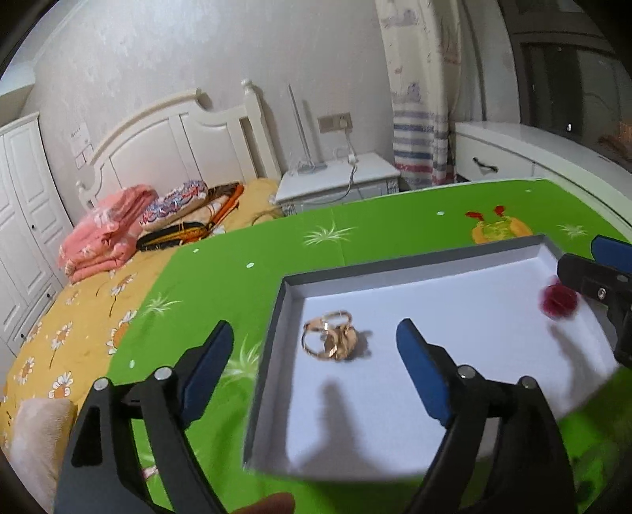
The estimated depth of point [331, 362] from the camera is 17.5 centimeters.
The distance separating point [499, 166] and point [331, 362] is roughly 69.1 centimeters.
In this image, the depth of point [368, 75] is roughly 96.0 centimeters.
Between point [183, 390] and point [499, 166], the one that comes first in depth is point [183, 390].
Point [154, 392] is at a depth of 5.8 centimeters.
